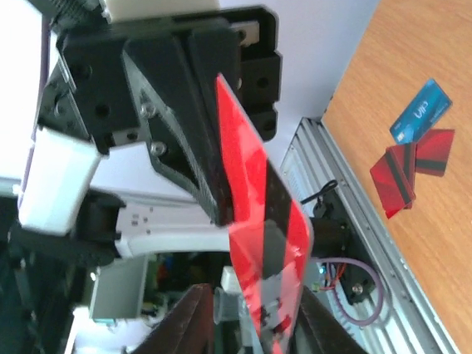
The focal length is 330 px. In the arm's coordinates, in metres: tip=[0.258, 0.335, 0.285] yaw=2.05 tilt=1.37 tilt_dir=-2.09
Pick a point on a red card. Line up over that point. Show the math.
Red card: pixel (405, 151)
Spot straight below the gripper: (250, 300)
Offset right in the image ≈ -0.162 m (as if seen from straight overhead; perspective puts the point's pixel right of the landing spot)
Offset up in the image ≈ 0.231 m
Image right, in the arm's axes = (cos(yaw), sin(yaw)) = (cos(2.05), sin(2.05)) = (-0.461, 0.887)
Image up, in the arm's axes = (-sin(yaw), cos(yaw)) = (-0.887, -0.461)
Move = offset right · image right + offset up · image up = -0.162 · (-0.461, 0.887) + 0.231 · (-0.887, -0.461) = (-0.130, -0.250) m
Target = tip + move = (0.258, 0.335) + (-0.130, -0.250) = (0.128, 0.085) m
Length of the move = √((-0.130)² + (-0.250)²) = 0.282 m
Lined up before moving (within 0.02 m)? 0.282 ≥ 0.02, so no
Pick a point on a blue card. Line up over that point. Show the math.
Blue card: pixel (430, 103)
Spot straight below the gripper: (250, 300)
Offset right in the image ≈ -0.105 m (as if seen from straight overhead; perspective puts the point's pixel right of the landing spot)
Offset up in the image ≈ 0.263 m
Image right, in the arm's axes = (cos(yaw), sin(yaw)) = (cos(2.05), sin(2.05)) = (-0.461, 0.887)
Image up, in the arm's axes = (-sin(yaw), cos(yaw)) = (-0.887, -0.461)
Move = offset right · image right + offset up · image up = -0.105 · (-0.461, 0.887) + 0.263 · (-0.887, -0.461) = (-0.185, -0.214) m
Target = tip + move = (0.258, 0.335) + (-0.185, -0.214) = (0.073, 0.121) m
Length of the move = √((-0.185)² + (-0.214)²) = 0.283 m
Lined up before moving (within 0.02 m)? 0.283 ≥ 0.02, so no
